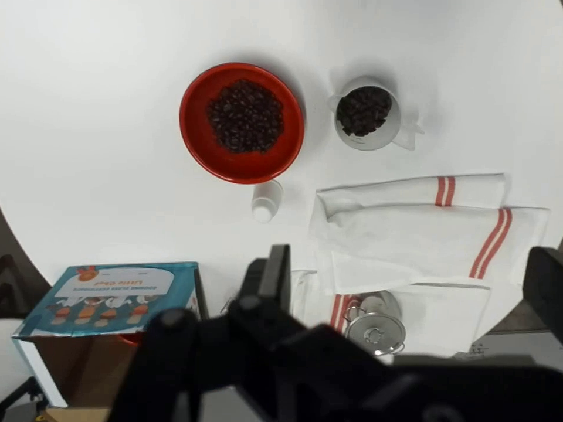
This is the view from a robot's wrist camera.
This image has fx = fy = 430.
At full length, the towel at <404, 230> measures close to 36.1 centimeters.
